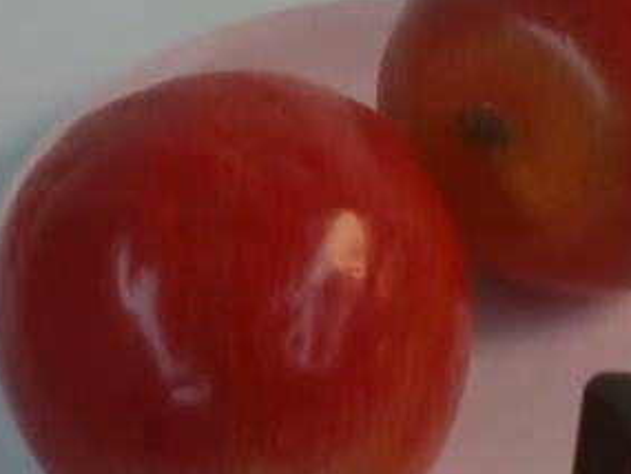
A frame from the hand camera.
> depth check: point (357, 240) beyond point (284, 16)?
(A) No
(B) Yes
A
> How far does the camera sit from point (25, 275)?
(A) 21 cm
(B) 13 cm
A
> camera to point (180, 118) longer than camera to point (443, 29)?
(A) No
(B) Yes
A
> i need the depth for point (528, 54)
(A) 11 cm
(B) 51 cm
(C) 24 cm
C
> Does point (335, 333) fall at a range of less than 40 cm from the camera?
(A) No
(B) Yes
B
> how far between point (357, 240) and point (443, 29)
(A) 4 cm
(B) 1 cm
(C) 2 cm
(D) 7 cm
D
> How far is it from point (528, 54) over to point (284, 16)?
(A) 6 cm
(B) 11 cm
B
